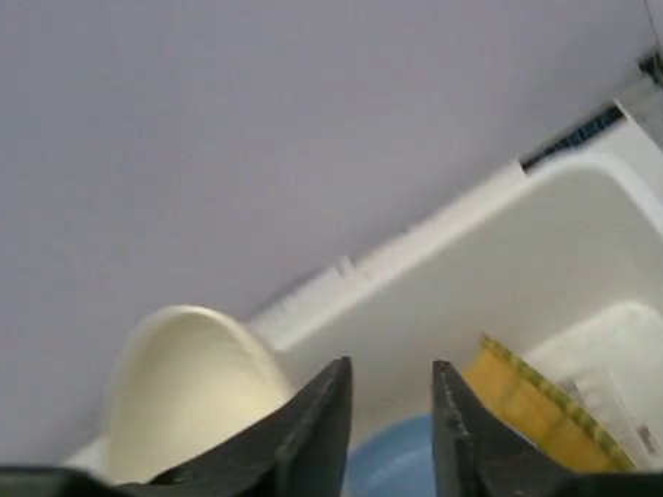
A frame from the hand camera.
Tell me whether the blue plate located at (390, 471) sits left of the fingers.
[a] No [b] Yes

[b]

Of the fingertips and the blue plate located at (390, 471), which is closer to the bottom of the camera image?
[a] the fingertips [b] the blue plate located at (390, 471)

[b]

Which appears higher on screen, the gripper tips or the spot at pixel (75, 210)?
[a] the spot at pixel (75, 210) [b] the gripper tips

[a]

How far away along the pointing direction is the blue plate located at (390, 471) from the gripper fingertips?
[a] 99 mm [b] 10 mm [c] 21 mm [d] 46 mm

[a]

